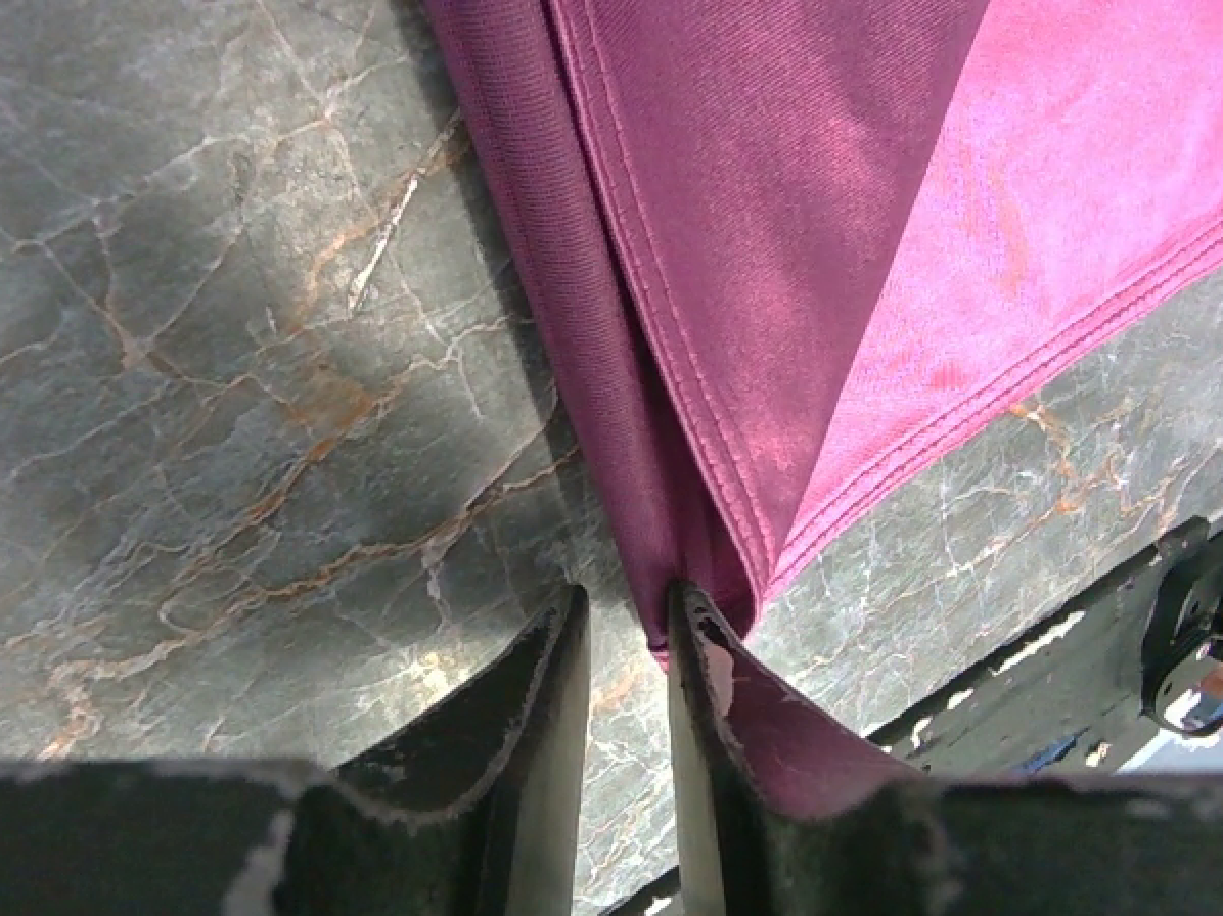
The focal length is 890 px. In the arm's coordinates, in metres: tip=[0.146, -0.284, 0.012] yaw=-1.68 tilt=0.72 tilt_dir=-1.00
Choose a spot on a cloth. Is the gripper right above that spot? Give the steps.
Cloth: at (851, 203)
Where the gripper would land: (613, 597)
Gap right in the picture: about 0.047 m
Gap up in the picture: about 0.061 m
Picture right, in the arm's axes = (cos(yaw), sin(yaw)) = (cos(-1.68), sin(-1.68)) = (-0.109, -0.994)
Picture up, in the arm's axes = (-sin(yaw), cos(yaw)) = (0.994, -0.109)
Move = gap right * picture right + gap up * picture up = 0.047 * (-0.109, -0.994) + 0.061 * (0.994, -0.109) = (0.056, -0.053) m
Target = tip + move = (0.146, -0.284) + (0.056, -0.053) = (0.202, -0.337) m
Length of the move = sqrt(0.056^2 + (-0.053)^2) = 0.077 m
Lined up (within 0.02 m)? 0.077 >= 0.02, so no
